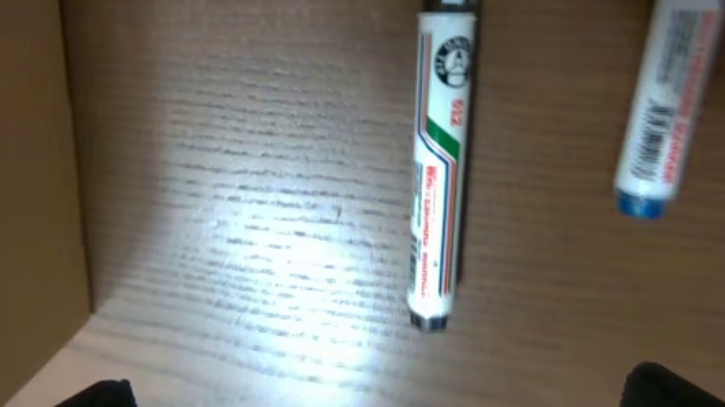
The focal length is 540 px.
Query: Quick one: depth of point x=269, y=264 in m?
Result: 0.192 metres.
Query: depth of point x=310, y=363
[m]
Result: 0.207 metres.
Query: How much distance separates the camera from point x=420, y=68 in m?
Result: 0.148 metres.
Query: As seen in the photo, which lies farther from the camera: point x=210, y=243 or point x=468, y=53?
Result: Point x=210, y=243.
